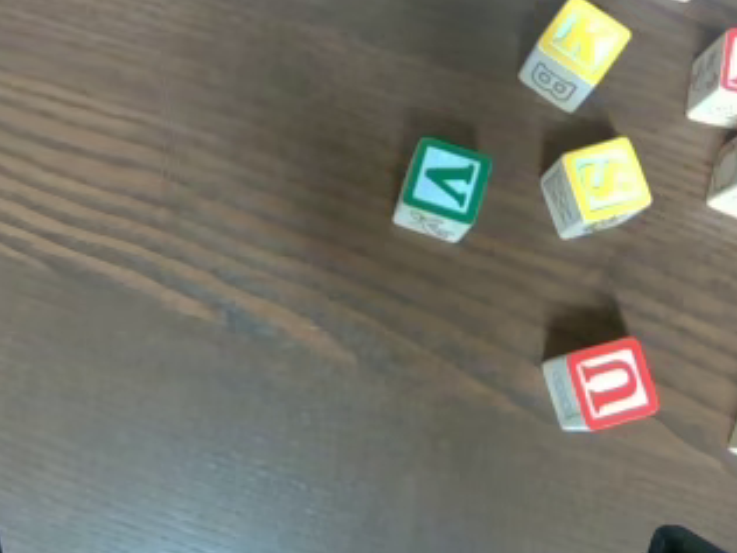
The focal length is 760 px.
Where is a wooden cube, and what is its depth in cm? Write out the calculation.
Location: (602, 393)
Opposite edges: (553, 401), (650, 373)
Span in pixels = sqrt((650 - 553)^2 + (401 - 373)^2) = 101 px
Physical span: about 3.8 cm
Depth = focal length * physical span / span in pixels = 760 * 3.8 / 101 = 28.6 cm
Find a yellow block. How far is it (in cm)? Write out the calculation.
Location: (586, 38)
Opposite edges: (553, 19), (614, 59)
Span in pixels = sqrt((614 - 553)^2 + (59 - 19)^2) = 73 px
Physical span: about 3.0 cm
Depth = focal length * physical span / span in pixels = 760 * 3.0 / 73 = 31.2 cm
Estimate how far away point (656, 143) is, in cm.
33.8
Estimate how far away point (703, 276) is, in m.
0.329
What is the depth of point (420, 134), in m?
0.336
